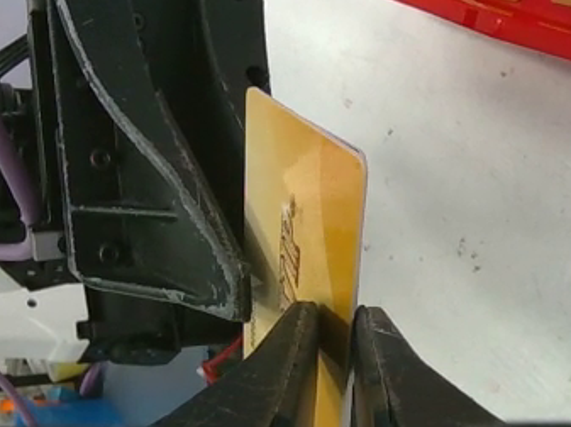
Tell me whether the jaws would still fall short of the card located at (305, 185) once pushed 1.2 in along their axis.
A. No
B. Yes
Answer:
A
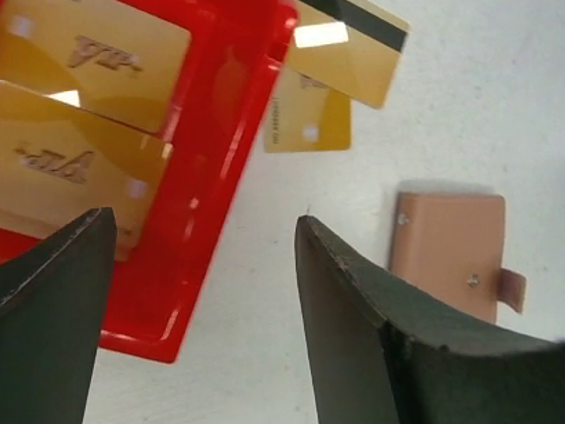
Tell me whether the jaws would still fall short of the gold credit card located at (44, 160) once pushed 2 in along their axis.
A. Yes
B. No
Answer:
A
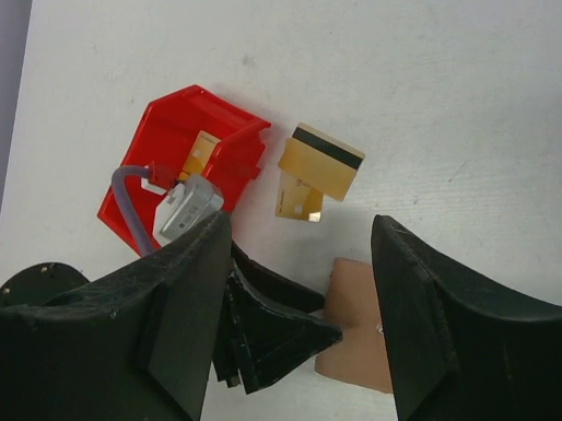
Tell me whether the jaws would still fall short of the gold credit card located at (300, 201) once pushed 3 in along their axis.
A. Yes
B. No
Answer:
A
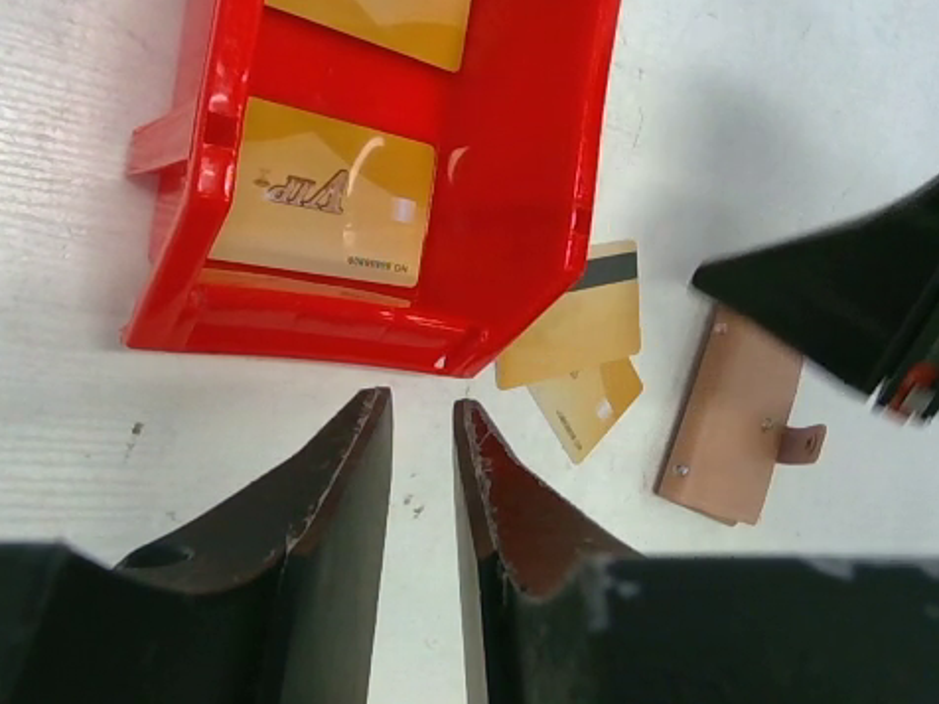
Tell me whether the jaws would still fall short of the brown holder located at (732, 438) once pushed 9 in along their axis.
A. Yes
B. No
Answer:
B
